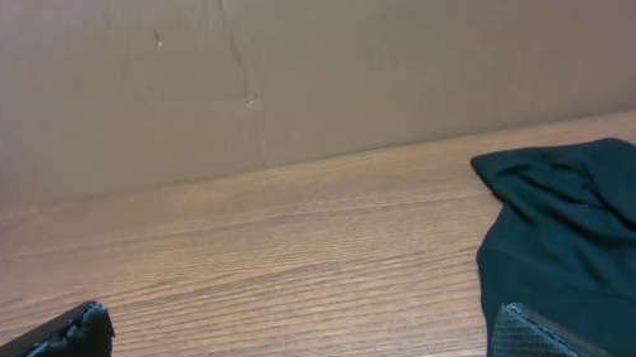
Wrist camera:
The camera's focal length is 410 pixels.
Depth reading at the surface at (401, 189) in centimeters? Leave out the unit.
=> 51.0
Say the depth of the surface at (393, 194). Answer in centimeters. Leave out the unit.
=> 50.5
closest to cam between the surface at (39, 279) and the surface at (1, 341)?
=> surface at (1, 341)
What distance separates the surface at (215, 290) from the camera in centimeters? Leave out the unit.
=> 40.3
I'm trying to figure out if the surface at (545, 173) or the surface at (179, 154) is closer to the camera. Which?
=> surface at (545, 173)
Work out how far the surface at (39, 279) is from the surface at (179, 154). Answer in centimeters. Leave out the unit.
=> 25.5
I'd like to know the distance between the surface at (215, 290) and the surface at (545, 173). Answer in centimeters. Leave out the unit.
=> 37.3
